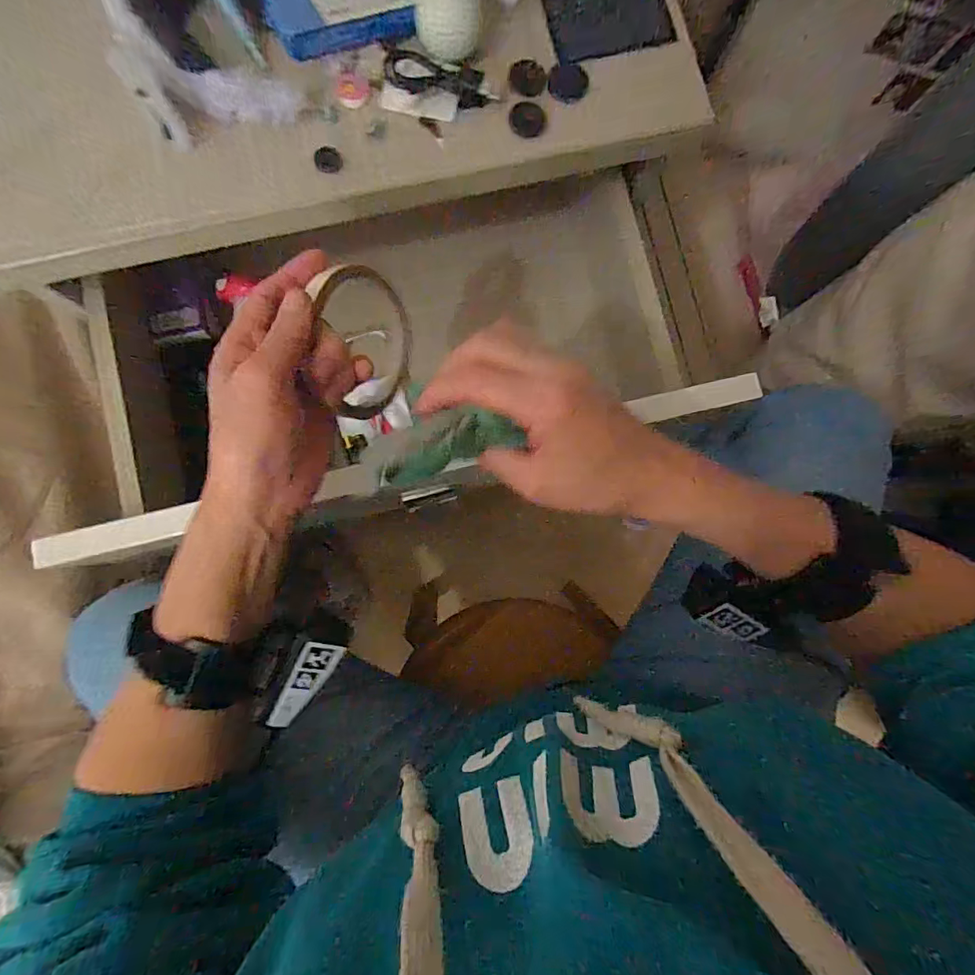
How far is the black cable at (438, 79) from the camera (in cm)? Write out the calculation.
Edge pixels: (382, 68), (493, 93)
Real span ≈ 7.3 cm
Span in the image = √((493 - 382)² + (93 - 68)²) = 114 px
Focal length ≈ 480 px
Distance = focal length · real span / span in the image = 480 · 7.3 / 114 = 30.7 cm
